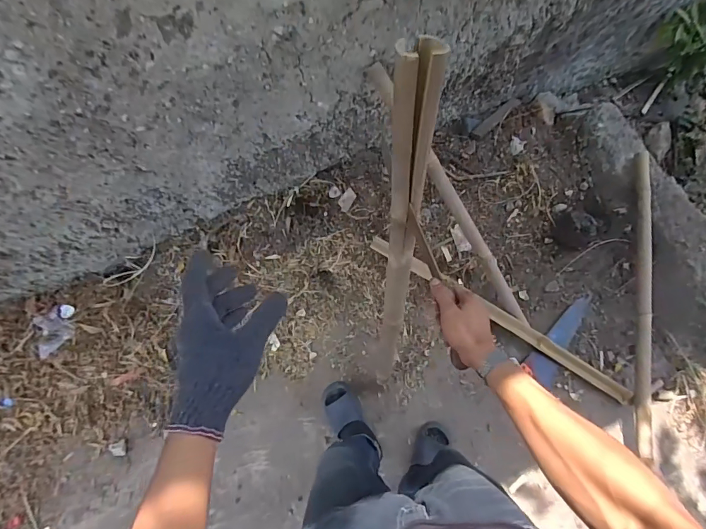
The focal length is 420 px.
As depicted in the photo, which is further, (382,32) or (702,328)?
(702,328)

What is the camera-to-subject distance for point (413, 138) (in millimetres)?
572

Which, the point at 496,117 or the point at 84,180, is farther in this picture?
the point at 496,117

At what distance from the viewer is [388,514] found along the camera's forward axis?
1.858ft

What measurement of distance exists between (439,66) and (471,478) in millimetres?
602

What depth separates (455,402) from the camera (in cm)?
142.8

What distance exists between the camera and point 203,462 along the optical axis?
39.9 centimetres

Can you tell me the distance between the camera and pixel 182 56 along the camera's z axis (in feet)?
3.026

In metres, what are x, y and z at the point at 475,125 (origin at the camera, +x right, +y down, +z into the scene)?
(0.498, -0.557, 1.640)

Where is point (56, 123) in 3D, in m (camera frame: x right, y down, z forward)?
(-0.637, -0.304, 0.946)

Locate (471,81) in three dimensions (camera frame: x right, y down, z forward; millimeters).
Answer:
(426, -652, 1462)

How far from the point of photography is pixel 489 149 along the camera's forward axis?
1.605 meters

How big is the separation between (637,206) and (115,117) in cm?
168.1

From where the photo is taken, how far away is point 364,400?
1.420 meters

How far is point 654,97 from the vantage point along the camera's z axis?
6.461 feet

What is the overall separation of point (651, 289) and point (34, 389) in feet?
6.954

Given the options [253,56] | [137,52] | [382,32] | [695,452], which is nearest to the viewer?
[137,52]

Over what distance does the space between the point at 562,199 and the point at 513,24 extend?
67.4 cm

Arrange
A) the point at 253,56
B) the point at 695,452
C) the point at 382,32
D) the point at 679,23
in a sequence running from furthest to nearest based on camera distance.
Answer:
the point at 679,23 > the point at 695,452 > the point at 382,32 > the point at 253,56

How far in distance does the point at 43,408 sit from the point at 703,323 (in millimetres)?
2275

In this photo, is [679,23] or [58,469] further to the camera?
[679,23]

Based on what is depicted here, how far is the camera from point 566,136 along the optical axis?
1.642 meters

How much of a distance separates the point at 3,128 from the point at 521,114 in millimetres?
1610
